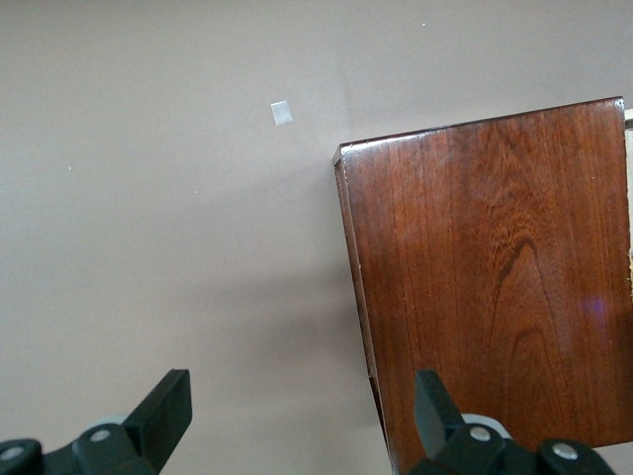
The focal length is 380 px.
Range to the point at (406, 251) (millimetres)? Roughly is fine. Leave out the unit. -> 359
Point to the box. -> (496, 278)
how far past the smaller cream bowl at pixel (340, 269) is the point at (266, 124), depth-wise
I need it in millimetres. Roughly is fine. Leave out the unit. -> No smaller cream bowl in this image
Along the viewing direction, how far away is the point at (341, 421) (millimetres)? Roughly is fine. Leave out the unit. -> 609
